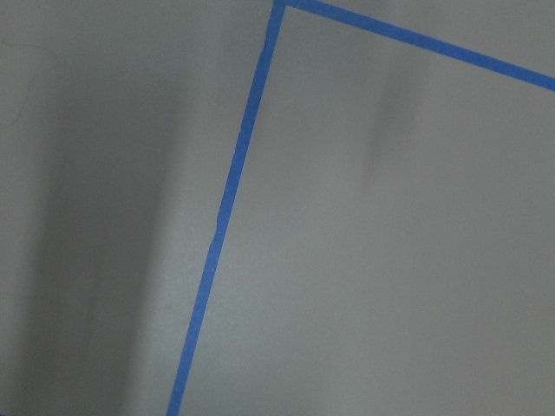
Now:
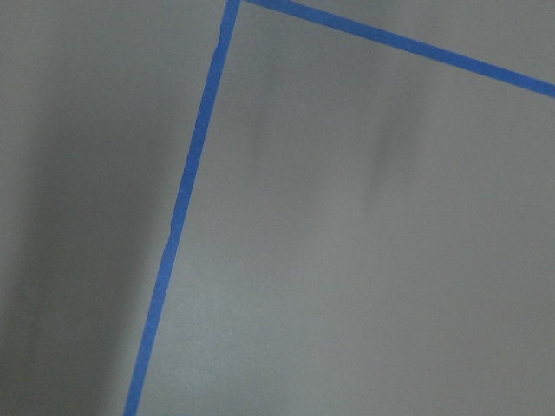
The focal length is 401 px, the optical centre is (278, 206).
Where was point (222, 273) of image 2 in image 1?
[264, 267]
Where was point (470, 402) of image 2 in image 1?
[493, 389]
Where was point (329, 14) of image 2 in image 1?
[372, 18]
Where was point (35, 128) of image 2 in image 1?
[89, 129]
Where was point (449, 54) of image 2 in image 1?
[486, 58]
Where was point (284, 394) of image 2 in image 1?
[320, 380]
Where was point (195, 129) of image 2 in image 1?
[241, 130]
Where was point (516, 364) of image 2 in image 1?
[538, 354]
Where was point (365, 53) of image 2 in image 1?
[405, 57]
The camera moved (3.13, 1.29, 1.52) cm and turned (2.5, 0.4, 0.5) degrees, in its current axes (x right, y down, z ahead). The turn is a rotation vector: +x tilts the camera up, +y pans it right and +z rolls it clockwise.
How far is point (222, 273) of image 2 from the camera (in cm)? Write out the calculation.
Same point in image 1: (264, 267)
Lens distortion: small
Corrected for the turn = (264, 267) rotated by (-2.5, -0.4, -0.5) degrees = (262, 285)
Parallax in x = 262 − 222 = 40 px
Pixels from centre = 262 − 278 = -16 px
Depth = (focal length × move right − pixels from centre × move ahead) ÷ parallax = (401 × 3.13 − (-16) × 1.52) ÷ 40 = (1255.13 − (-24.32)) ÷ 40 = 1279.45 ÷ 40 = 32.0 cm
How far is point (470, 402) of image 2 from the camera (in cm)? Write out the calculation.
Same point in image 1: (493, 389)
Lens distortion: small
Corrected for the turn = (493, 389) rotated by (-2.5, -0.4, -0.5) degrees = (496, 408)
Parallax in x = 496 − 470 = 26 px
Pixels from centre = 496 − 278 = 218 px
Depth = (focal length × move right − pixels from centre × move ahead) ÷ parallax = (401 × 3.13 − 218 × 1.52) ÷ 26 = (1255.13 − 331.36) ÷ 26 = 923.77 ÷ 26 = 35.5 cm
